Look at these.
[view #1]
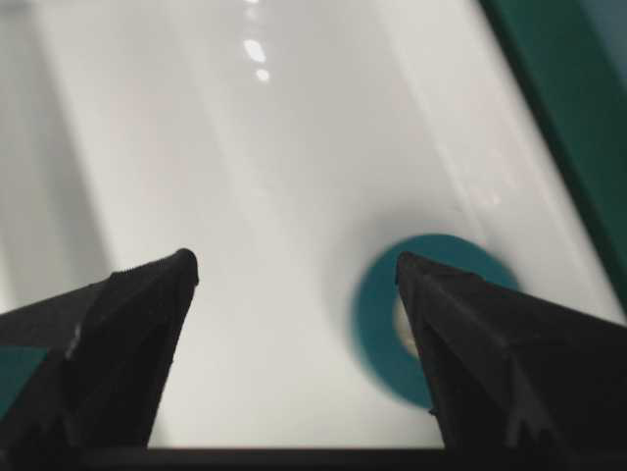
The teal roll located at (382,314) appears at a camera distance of 26.0 cm.
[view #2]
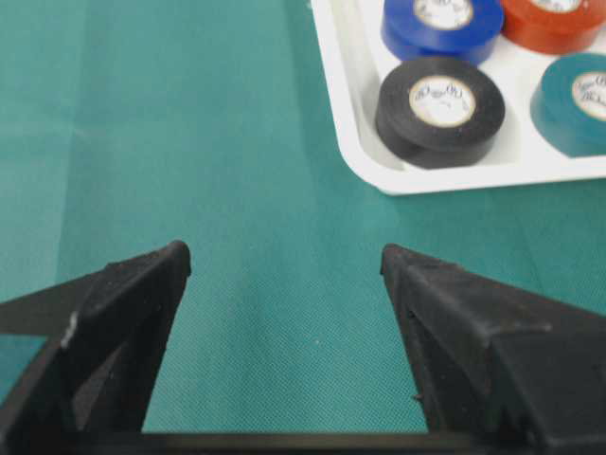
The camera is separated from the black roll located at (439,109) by 34.6 cm.
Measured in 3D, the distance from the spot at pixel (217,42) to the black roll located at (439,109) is 15.1 cm.
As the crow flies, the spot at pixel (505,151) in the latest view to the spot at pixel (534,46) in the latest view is 8.6 cm.
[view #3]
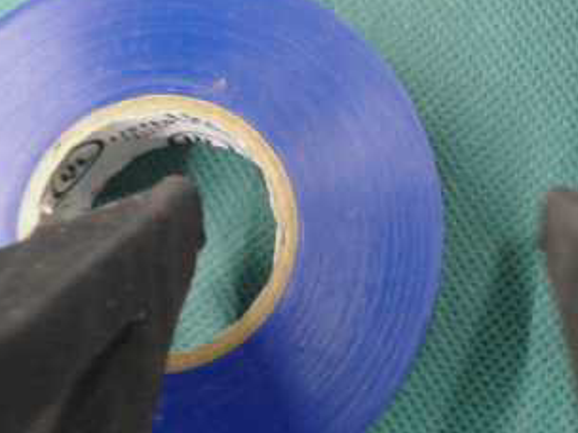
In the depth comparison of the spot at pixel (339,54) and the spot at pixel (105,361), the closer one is the spot at pixel (105,361).
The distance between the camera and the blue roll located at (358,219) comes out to 15.8 cm.
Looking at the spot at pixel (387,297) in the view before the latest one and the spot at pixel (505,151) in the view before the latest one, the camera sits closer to the spot at pixel (387,297) in the view before the latest one.
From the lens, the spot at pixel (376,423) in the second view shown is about 26.9 cm away.
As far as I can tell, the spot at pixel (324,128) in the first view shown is 29.6 cm from the camera.
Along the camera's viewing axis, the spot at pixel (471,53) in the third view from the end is 27.4 cm out.
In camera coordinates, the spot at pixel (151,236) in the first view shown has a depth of 27.5 cm.
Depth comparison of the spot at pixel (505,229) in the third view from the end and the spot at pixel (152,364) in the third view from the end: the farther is the spot at pixel (505,229) in the third view from the end.
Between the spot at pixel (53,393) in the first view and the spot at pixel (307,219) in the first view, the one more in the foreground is the spot at pixel (53,393) in the first view.
